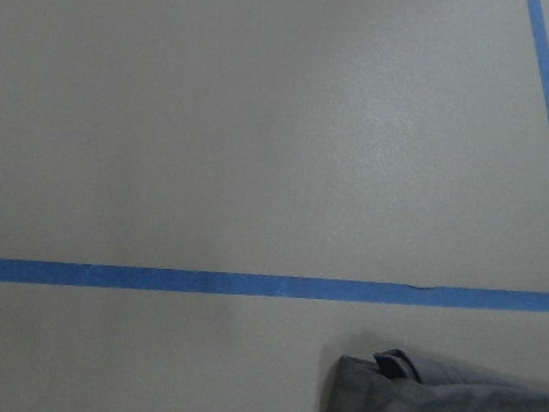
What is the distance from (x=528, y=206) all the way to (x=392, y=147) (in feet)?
0.270

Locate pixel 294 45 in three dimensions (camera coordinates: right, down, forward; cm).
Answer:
(1.2, -9.1, 30.3)

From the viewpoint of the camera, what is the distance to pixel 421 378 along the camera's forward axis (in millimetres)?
261

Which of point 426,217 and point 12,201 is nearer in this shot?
point 12,201

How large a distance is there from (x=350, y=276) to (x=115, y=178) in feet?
0.410

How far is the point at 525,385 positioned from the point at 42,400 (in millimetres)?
224

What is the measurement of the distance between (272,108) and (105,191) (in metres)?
0.097

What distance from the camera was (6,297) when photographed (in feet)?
0.782

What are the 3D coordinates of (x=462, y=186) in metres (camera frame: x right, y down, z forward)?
(0.102, -0.011, 0.297)

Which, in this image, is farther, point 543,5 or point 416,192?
point 543,5

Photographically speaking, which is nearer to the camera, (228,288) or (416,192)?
(228,288)

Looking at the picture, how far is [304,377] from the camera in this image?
25.3 centimetres

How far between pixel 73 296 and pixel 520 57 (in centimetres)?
28.9

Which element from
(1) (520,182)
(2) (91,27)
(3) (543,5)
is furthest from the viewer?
(3) (543,5)

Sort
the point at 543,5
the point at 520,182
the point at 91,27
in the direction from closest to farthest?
the point at 91,27 < the point at 520,182 < the point at 543,5

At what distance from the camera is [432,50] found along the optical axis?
32.0cm

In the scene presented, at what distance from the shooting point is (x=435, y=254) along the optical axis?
28.3 centimetres

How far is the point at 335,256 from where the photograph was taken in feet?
0.893

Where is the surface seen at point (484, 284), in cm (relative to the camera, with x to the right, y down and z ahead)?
(10.8, 4.0, 28.3)

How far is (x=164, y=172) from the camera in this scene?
0.268 m

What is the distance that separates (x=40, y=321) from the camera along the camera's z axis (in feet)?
0.781

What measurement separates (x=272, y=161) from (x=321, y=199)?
0.032 metres

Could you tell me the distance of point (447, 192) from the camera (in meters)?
0.294
